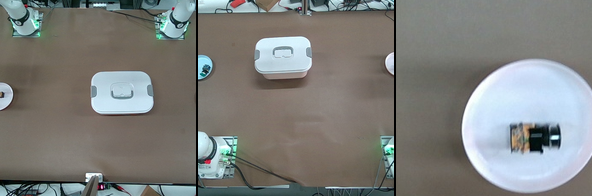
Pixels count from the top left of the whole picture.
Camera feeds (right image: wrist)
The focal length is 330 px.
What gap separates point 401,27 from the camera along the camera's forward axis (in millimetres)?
428

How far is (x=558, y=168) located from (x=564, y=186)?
3.3 centimetres

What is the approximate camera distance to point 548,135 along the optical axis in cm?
43.6

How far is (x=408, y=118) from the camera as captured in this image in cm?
45.2

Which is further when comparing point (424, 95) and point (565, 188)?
point (565, 188)

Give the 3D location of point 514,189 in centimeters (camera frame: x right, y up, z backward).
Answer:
(3.0, -13.1, -46.1)

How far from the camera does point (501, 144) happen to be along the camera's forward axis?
1.515 ft

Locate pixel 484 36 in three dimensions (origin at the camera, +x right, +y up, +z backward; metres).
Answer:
(-0.013, 0.077, -0.434)

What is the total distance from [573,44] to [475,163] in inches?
7.98

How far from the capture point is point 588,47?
17.38 inches

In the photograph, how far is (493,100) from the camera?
448 millimetres

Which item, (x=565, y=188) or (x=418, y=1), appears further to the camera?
(x=565, y=188)

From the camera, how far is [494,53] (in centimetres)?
43.9

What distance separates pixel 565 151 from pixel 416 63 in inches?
9.37

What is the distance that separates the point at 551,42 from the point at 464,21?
0.114 meters

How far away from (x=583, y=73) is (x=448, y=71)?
17.9 centimetres

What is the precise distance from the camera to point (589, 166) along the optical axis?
0.475 metres

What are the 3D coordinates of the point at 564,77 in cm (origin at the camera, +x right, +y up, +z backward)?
(9.1, 2.6, -43.8)

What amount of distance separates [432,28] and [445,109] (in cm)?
10.6

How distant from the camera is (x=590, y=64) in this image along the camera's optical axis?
1.464 ft

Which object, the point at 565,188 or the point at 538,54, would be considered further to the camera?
the point at 565,188
